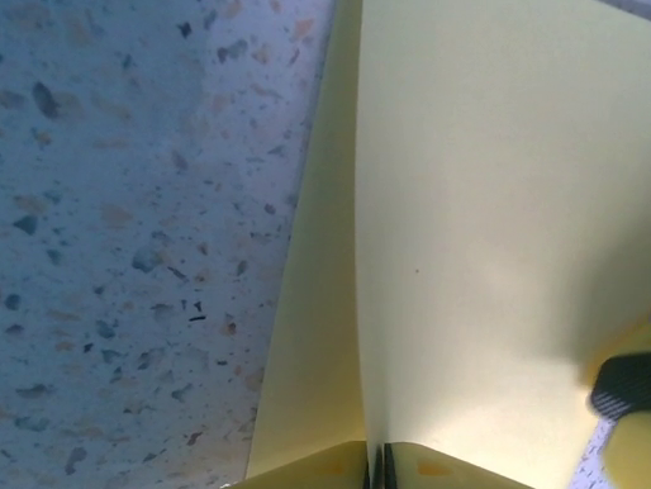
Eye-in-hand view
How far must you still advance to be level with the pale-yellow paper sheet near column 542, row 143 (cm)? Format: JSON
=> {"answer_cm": 2.6}
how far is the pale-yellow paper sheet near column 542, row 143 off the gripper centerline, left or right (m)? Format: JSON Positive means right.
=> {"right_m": 0.030}
